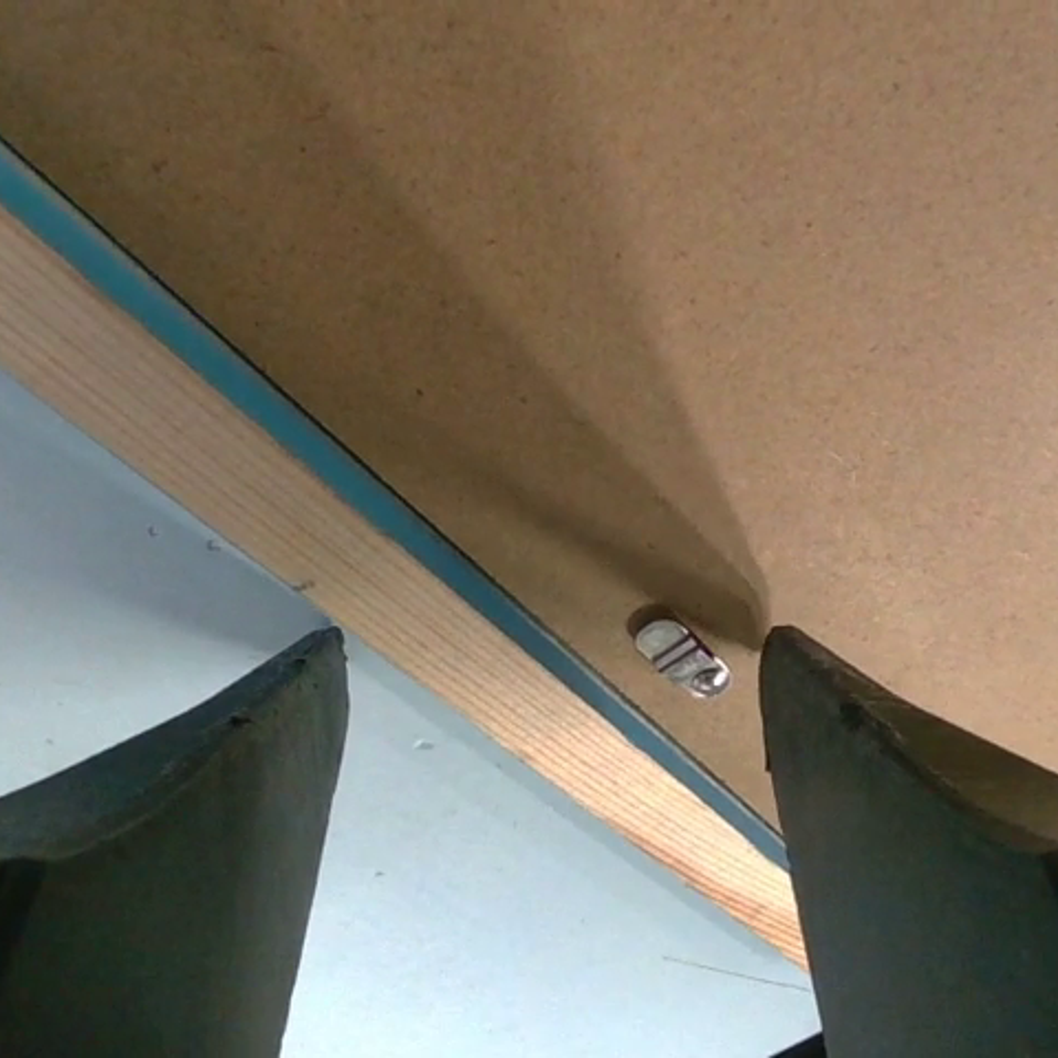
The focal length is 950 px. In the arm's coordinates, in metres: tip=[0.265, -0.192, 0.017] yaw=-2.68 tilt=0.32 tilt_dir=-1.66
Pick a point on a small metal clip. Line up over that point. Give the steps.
Small metal clip: pixel (673, 649)
Spot straight below the gripper: (549, 651)
Offset right in the picture ≈ 0.020 m
Offset up in the picture ≈ -0.002 m
Picture right, in the arm's axes = (cos(yaw), sin(yaw)) = (cos(-2.68), sin(-2.68)) = (-0.895, -0.445)
Picture up, in the arm's axes = (-sin(yaw), cos(yaw)) = (0.445, -0.895)
Move = offset right × picture right + offset up × picture up = 0.020 × (-0.895, -0.445) + (-0.002) × (0.445, -0.895) = (-0.019, -0.007) m
Goal = tip + move = (0.265, -0.192) + (-0.019, -0.007) = (0.246, -0.199) m
Distance to move = √((-0.019)² + (-0.007)²) = 0.02025 m
Lined up before the move (within 0.02 m)? 0.02025 ≥ 0.02, so no
